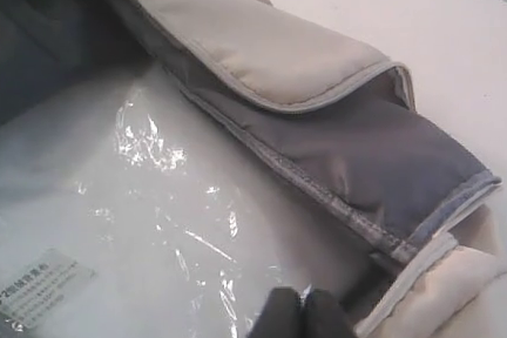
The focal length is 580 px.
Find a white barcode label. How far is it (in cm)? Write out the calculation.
Pixel: (47, 282)
Opposite edges: (8, 314), (75, 261)
Apparent span = √((75 - 8)² + (314 - 261)²) = 85 px
Physical span ≈ 4.4 cm
Depth = focal length × physical span / apparent span = 580 × 4.4 / 85 = 30.0 cm
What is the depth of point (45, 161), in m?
0.36
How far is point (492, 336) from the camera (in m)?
0.25
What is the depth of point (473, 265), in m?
0.26
